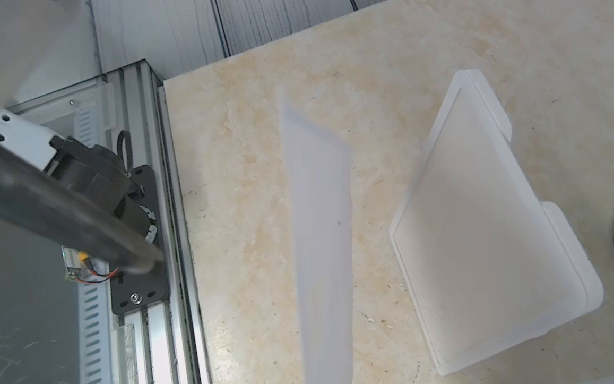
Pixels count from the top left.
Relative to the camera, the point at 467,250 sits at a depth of 265 millimeters.
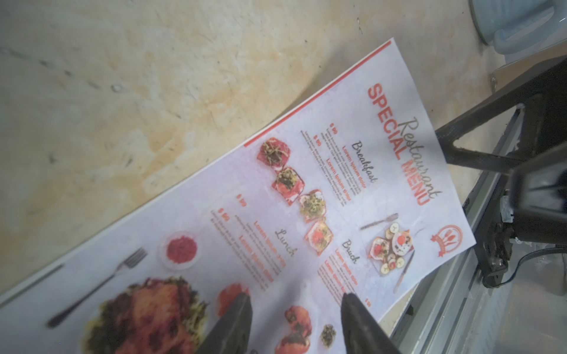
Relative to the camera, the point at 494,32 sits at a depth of 278 millimeters.
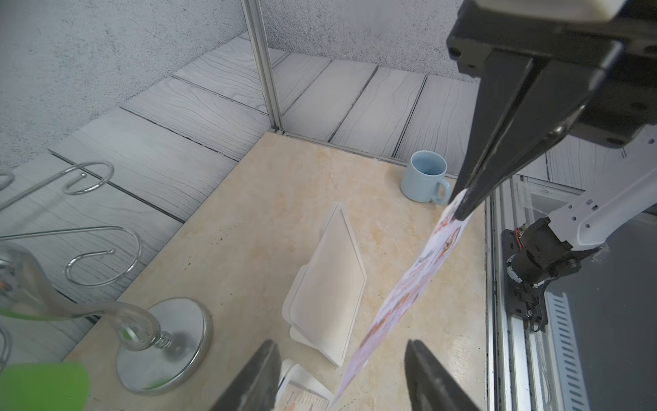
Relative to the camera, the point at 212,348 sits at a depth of 407 millimeters.
